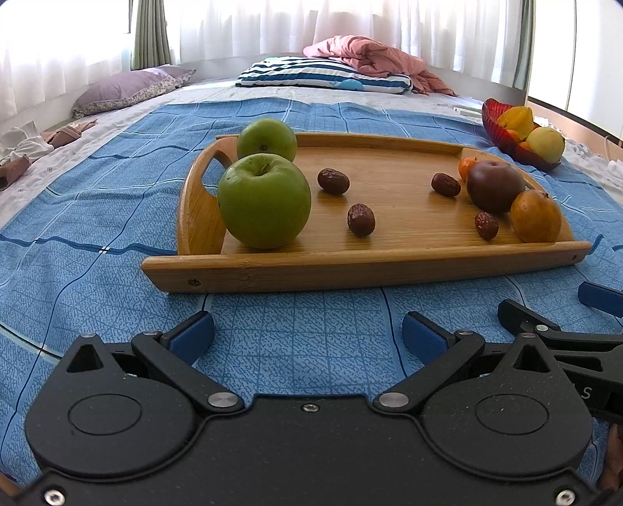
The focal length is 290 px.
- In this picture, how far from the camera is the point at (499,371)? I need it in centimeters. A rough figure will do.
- 6 cm.
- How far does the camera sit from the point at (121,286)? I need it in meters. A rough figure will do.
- 0.16 m.
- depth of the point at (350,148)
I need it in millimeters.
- 361 mm.
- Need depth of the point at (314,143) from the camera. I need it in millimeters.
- 358 mm.
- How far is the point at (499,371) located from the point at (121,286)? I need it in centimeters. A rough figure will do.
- 20 cm.
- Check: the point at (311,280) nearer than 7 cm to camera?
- Nope.
